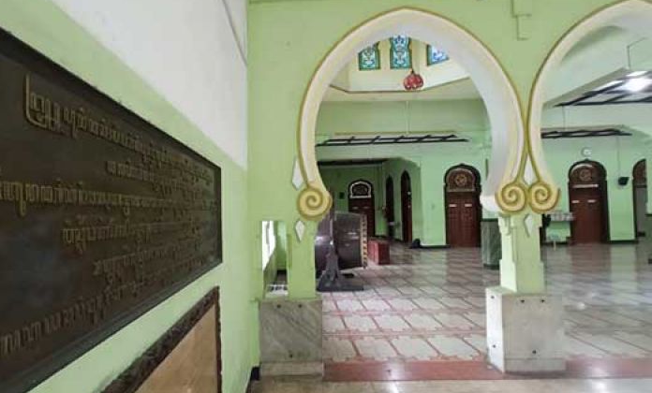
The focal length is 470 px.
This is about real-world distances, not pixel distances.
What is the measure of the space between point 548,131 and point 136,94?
12960 millimetres

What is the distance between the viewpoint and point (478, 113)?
33.2 ft

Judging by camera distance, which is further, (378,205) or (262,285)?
(378,205)

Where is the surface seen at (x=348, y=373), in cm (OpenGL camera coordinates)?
(19, -151, -399)

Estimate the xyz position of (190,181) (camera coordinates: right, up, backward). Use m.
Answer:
(-0.51, 0.06, -1.76)

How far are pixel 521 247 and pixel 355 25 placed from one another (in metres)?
2.35

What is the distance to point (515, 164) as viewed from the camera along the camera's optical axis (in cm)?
408

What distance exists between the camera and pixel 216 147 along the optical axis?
2456 mm

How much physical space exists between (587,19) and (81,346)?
14.7 ft

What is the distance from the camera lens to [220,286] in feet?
7.98

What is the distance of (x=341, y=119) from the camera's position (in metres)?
9.67

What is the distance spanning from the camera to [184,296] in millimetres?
1638

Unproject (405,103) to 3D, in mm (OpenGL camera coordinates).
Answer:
(1632, 1925, -9876)

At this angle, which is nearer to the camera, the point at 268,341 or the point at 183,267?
the point at 183,267

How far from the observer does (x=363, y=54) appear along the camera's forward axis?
9209 millimetres

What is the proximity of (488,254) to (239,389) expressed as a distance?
921 cm

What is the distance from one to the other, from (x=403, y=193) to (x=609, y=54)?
11.7 m

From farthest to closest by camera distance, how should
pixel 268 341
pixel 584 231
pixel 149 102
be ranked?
pixel 584 231 > pixel 268 341 > pixel 149 102

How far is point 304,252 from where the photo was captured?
4.00 meters

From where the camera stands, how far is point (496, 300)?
402 cm

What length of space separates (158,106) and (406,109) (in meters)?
8.89

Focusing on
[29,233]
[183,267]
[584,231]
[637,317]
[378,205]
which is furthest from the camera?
[378,205]

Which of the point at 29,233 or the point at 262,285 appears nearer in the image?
the point at 29,233
